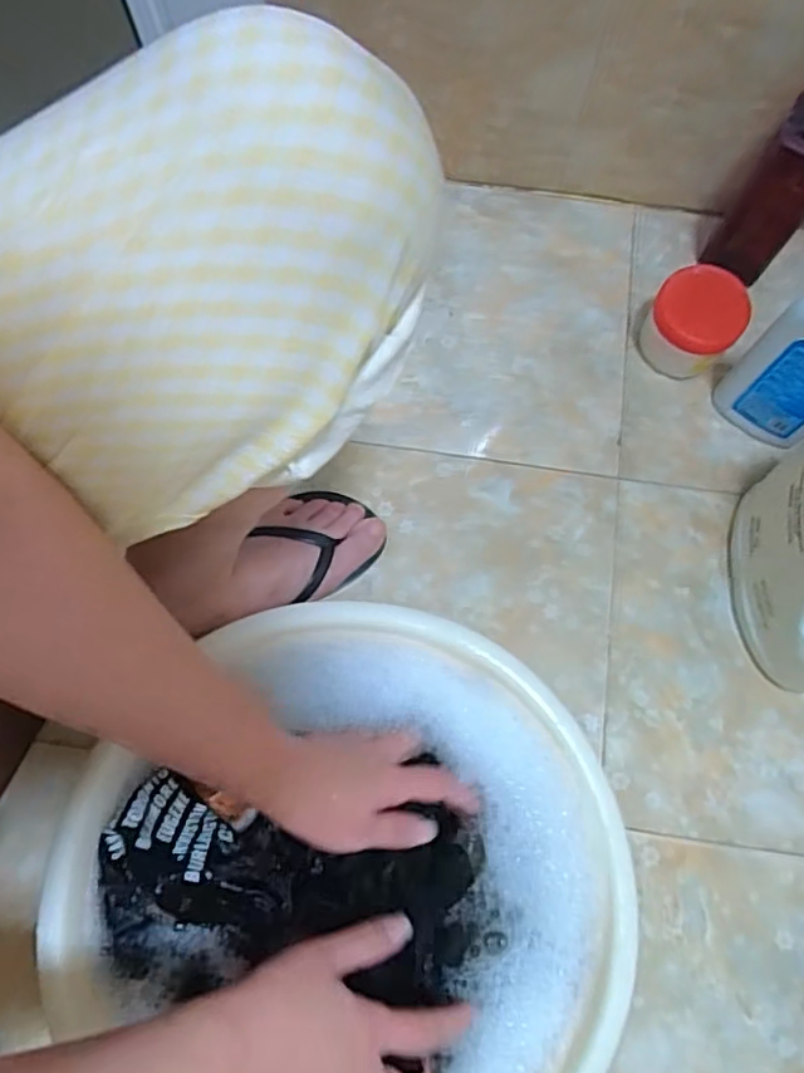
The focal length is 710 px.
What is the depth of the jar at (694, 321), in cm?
64.6
